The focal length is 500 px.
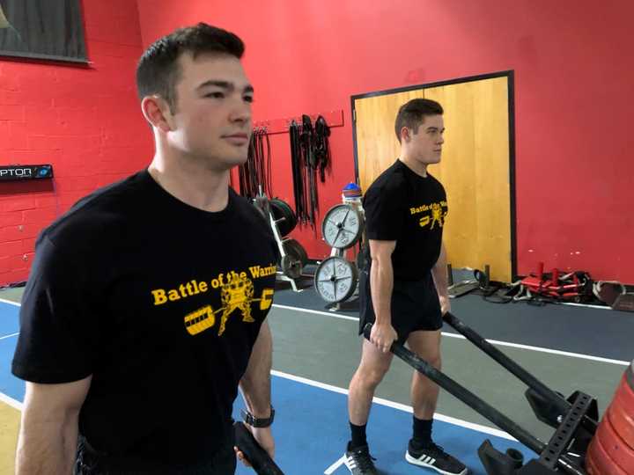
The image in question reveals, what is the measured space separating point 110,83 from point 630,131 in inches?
285

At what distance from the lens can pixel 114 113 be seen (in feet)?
26.1

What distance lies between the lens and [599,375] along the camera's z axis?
318 cm

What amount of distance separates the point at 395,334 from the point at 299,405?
4.23 ft

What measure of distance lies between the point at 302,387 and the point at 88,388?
97.5 inches

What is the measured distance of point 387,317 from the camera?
2.08 metres

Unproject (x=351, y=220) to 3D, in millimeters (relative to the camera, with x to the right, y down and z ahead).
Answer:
(369, -182, 5262)

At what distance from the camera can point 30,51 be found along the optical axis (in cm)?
700

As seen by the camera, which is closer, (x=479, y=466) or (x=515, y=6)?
(x=479, y=466)

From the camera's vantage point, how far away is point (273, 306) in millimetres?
5227

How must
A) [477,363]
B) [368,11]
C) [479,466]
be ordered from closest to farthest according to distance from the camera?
[479,466] → [477,363] → [368,11]

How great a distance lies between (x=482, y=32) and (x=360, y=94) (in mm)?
1599

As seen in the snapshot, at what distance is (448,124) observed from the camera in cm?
548

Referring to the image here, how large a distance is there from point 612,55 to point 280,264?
3949 mm

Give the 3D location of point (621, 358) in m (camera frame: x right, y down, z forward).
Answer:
(2.10, 0.83, 3.41)

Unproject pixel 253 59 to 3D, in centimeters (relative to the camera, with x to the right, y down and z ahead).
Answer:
(-92, -256, 711)

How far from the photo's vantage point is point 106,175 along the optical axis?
7934 millimetres

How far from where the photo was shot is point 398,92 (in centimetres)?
579

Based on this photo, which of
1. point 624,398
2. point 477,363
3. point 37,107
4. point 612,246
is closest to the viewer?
point 624,398

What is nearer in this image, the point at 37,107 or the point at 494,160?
the point at 494,160

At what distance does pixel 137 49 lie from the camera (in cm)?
838

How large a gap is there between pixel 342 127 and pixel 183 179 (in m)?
5.52

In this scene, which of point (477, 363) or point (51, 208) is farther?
point (51, 208)
